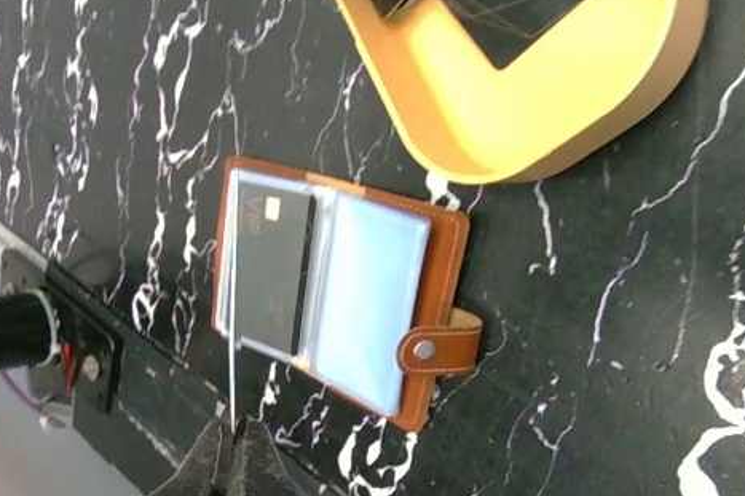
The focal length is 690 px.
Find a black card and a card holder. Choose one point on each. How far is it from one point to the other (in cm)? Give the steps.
Black card: pixel (271, 214), depth ≈ 36.2 cm
Card holder: pixel (390, 338), depth ≈ 31.9 cm
Offset across the image ≈ 8.5 cm
Depth offset = 36.2 − 31.9 = 4.3 cm
Distance = √(offset across the image² + depth offset²) = √(8.5² + 4.3²) = 9.5 cm
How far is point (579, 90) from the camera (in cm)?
25.0
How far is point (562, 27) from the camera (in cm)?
25.0
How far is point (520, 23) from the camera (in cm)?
26.0
